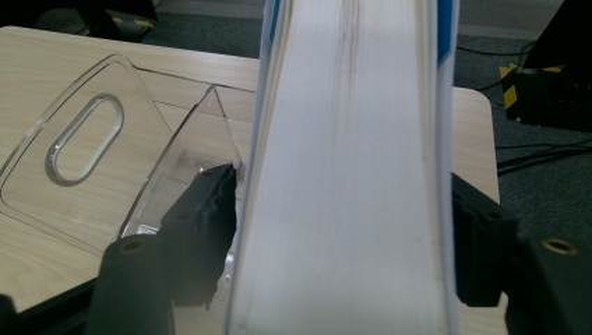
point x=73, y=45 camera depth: 47.9 centimeters
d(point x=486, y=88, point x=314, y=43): 157.9 centimeters
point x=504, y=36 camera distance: 157.8 centimeters
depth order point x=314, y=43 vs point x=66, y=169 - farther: point x=66, y=169
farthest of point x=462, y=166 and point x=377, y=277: point x=462, y=166
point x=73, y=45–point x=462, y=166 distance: 59.1 centimeters
